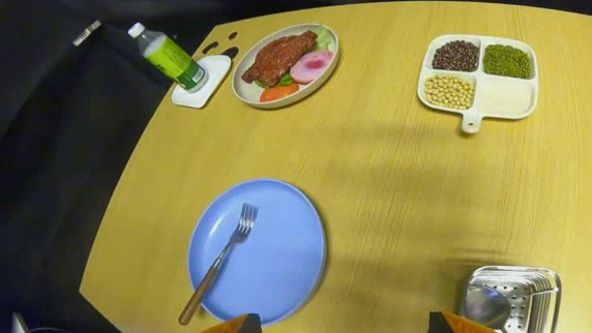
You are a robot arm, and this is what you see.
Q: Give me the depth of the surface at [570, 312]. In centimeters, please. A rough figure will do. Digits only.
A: 22
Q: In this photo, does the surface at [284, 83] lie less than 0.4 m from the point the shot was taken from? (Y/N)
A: N
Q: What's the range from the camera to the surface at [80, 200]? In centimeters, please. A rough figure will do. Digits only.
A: 91
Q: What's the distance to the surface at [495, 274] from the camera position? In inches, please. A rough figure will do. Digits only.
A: 10
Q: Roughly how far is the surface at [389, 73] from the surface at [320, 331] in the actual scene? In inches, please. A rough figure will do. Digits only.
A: 16
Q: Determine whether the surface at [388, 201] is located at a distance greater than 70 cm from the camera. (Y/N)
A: N
